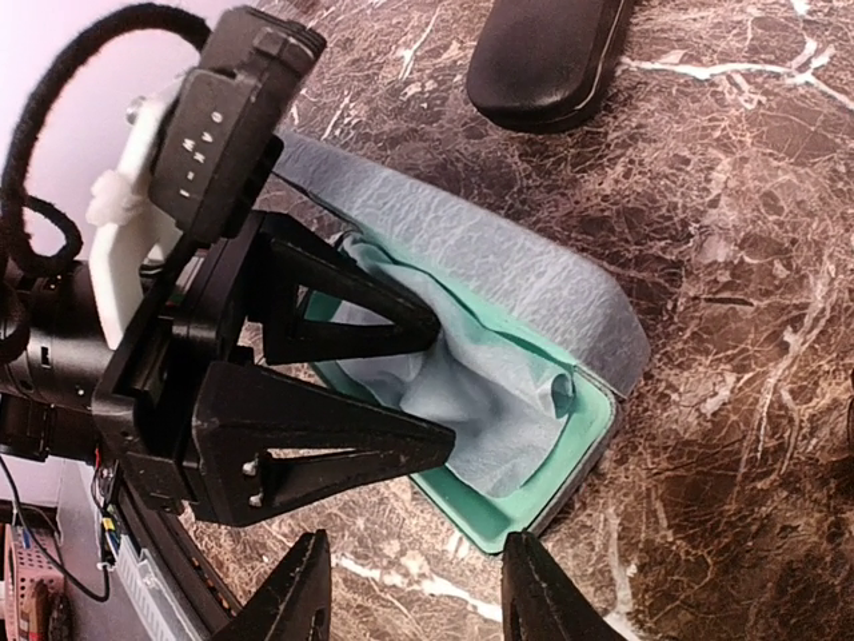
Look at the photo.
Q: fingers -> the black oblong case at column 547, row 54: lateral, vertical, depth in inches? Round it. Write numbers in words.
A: Right by two inches, up by five inches and forward by five inches.
